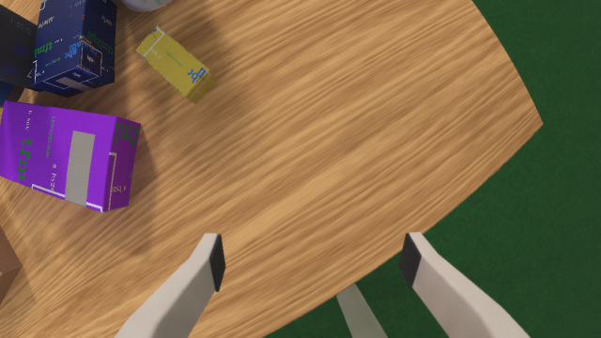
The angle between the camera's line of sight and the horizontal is 87°.
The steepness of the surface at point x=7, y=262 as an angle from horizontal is 90°.
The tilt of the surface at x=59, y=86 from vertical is 0°.
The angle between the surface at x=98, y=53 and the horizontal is 90°.
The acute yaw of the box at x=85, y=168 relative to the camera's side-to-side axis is 11°.
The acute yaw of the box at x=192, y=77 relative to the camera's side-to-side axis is 42°.
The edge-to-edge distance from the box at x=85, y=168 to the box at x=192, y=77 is 4 cm.
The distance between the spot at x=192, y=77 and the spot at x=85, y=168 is 10 cm.
